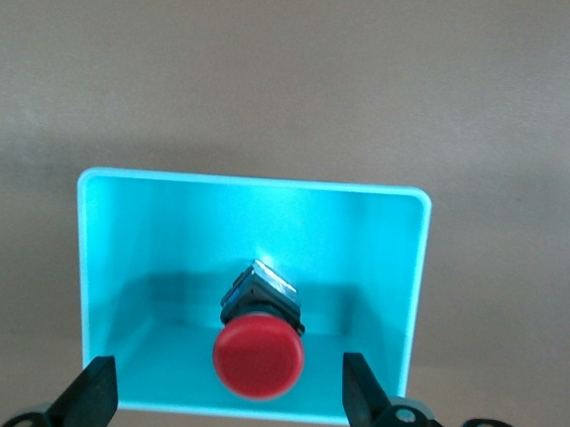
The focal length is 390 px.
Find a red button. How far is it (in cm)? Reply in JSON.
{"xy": [258, 350], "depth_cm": 15.6}
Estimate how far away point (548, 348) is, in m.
0.24
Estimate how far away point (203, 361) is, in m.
0.21
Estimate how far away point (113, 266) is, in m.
0.18
